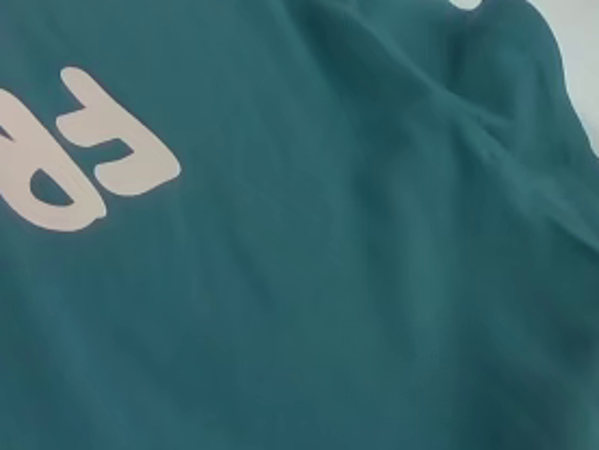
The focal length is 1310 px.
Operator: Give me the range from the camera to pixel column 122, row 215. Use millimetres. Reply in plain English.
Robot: Approximately 363 millimetres.
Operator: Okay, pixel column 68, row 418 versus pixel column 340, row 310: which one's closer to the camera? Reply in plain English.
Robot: Pixel column 68, row 418 is closer to the camera.
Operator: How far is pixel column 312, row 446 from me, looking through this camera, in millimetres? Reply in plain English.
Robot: I'd say 336 millimetres.
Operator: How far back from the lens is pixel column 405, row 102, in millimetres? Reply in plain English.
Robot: Around 488 millimetres.
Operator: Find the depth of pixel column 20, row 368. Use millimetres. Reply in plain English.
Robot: It's about 301 millimetres away.
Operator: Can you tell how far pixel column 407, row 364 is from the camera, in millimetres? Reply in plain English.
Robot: Roughly 384 millimetres.
